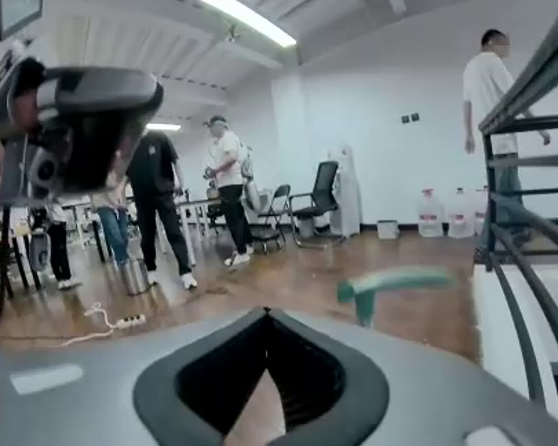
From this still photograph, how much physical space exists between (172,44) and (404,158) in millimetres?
3386

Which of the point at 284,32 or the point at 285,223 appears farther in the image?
the point at 285,223

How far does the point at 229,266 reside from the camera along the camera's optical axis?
2.067 metres

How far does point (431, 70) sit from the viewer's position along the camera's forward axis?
65.90 inches

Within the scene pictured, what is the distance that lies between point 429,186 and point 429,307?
5.570 feet

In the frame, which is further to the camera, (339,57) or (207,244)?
(207,244)

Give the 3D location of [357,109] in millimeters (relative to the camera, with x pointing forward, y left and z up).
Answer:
(2385, -1029, 1451)

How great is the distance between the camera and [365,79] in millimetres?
2183

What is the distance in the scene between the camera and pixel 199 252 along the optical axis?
8.945ft

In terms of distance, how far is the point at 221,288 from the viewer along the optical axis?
1.585 metres

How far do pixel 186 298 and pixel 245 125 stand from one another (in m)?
3.241

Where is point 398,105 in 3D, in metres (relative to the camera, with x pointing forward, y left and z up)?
(2.049, -1.424, 1.357)

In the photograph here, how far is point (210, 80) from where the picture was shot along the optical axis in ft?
10.679

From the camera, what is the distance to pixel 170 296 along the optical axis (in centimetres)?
148.4

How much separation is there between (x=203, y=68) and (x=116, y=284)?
3.421 meters

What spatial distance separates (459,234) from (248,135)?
11.547 feet

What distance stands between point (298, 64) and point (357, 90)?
40.35 inches

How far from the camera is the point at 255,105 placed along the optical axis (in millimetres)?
3375

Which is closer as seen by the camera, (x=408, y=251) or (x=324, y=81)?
(x=408, y=251)

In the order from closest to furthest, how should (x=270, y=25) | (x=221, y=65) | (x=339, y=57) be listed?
(x=270, y=25), (x=339, y=57), (x=221, y=65)

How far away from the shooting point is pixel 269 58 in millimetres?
2403

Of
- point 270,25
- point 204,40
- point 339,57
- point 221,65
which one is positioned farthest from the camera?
point 221,65

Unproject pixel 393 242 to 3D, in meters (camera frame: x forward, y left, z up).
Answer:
(2.064, -1.209, -0.221)
